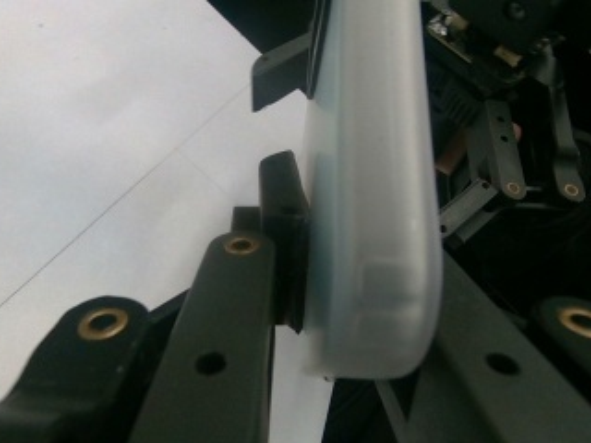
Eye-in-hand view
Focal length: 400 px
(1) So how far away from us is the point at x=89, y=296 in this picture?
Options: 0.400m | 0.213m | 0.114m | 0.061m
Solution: 0.213m
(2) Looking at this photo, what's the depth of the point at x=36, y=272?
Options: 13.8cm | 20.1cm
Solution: 20.1cm
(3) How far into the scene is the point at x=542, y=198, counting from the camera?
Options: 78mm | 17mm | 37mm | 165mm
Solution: 165mm
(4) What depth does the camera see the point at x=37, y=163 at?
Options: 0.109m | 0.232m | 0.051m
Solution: 0.232m
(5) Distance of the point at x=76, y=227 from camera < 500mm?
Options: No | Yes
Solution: Yes
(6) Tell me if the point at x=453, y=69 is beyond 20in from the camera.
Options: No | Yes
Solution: No
